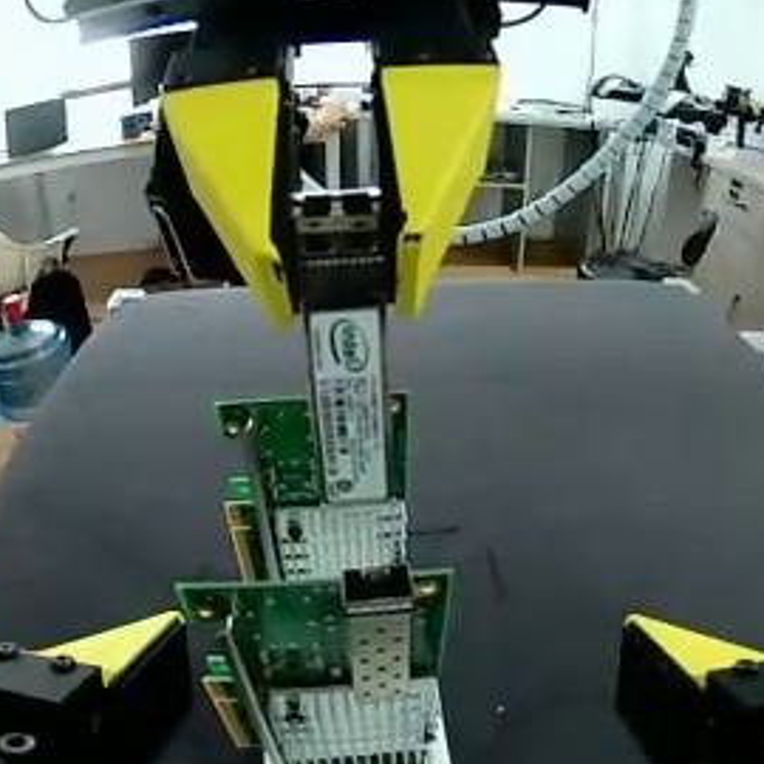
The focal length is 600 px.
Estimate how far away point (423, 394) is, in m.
0.469
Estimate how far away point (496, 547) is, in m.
0.337
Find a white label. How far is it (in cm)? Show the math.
Location: (346, 338)
Edge pixels: (315, 407), (383, 403)
Apparent span = √((383 - 315)² + (407 - 403)²) = 68 px
Real span ≈ 1.5 cm
Distance from the camera = focal length × real span / apparent span = 600 × 1.5 / 68 = 13.2 cm
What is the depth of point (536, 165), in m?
2.619
